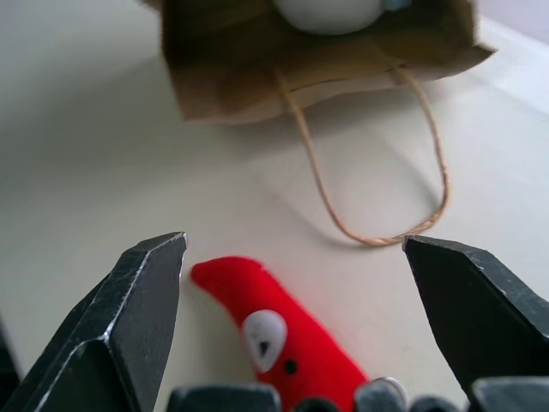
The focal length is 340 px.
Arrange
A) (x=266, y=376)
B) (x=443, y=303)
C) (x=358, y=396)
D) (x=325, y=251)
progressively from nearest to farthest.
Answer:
1. (x=358, y=396)
2. (x=443, y=303)
3. (x=266, y=376)
4. (x=325, y=251)

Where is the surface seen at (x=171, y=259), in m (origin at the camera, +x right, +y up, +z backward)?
(-0.026, -0.014, -0.089)

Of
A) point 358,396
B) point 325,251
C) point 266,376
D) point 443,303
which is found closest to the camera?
point 358,396

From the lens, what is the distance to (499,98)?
230 millimetres

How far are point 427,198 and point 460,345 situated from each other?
13.5cm

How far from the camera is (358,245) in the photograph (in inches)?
7.29

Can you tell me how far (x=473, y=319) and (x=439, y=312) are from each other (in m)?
0.01

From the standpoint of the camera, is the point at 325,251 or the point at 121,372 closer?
the point at 121,372

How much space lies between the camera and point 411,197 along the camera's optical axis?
198mm

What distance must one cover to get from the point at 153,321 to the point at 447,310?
68 millimetres

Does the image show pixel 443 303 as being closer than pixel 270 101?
Yes

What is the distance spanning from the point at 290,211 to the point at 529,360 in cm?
14.8

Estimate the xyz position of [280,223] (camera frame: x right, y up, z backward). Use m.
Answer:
(0.005, -0.010, -0.197)

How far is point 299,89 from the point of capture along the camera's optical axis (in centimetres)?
21.4

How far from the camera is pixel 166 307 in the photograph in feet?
0.27

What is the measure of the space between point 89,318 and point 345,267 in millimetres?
139

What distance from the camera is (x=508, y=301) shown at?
0.06 metres

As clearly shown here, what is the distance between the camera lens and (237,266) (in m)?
0.17

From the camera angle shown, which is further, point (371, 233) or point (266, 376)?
point (371, 233)

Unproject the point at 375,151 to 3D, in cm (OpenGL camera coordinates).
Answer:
(6.6, 3.5, -21.7)

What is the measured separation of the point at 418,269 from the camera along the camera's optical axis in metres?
0.10

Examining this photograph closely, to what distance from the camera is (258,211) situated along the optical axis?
203 millimetres

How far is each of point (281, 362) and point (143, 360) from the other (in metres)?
0.08
